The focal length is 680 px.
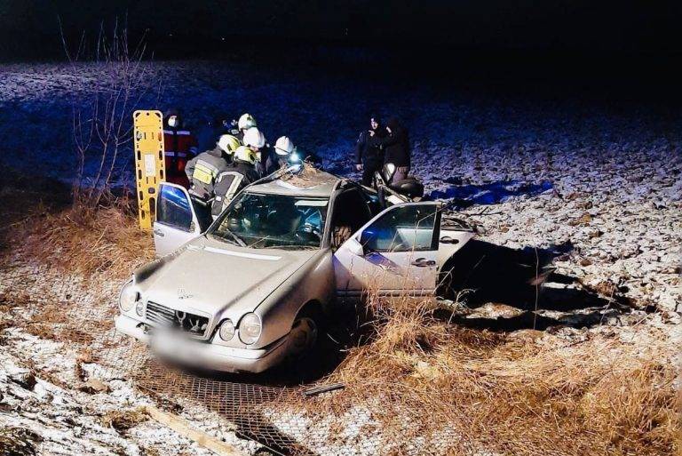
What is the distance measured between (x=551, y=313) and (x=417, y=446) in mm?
2940

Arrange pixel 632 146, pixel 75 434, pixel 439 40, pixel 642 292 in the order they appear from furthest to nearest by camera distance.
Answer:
pixel 439 40 → pixel 632 146 → pixel 642 292 → pixel 75 434

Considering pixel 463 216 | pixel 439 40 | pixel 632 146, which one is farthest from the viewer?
pixel 439 40

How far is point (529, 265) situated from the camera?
324 inches

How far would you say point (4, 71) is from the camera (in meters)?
18.5

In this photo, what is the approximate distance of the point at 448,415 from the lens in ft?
15.9

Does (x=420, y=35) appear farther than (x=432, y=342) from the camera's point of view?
Yes

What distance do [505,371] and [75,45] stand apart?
2186 centimetres

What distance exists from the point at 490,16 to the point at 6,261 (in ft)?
66.7

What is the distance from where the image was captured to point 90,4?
2536 centimetres

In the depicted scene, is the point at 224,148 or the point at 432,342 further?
the point at 224,148

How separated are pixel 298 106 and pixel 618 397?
13.2 m

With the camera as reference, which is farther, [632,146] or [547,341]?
[632,146]

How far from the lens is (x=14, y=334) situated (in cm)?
589

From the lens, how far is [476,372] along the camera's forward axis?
5.28 metres

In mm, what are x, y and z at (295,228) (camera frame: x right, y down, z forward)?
(-414, 0, 6113)

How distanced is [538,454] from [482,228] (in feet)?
16.9

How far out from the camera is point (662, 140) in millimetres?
14742

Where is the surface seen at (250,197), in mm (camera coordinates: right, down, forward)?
(-862, -289, 6461)

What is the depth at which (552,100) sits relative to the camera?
18.6 meters

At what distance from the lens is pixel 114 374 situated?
5340mm

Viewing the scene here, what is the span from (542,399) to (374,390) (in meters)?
1.24

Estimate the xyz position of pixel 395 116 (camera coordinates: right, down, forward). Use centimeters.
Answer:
(135, -276, 1666)
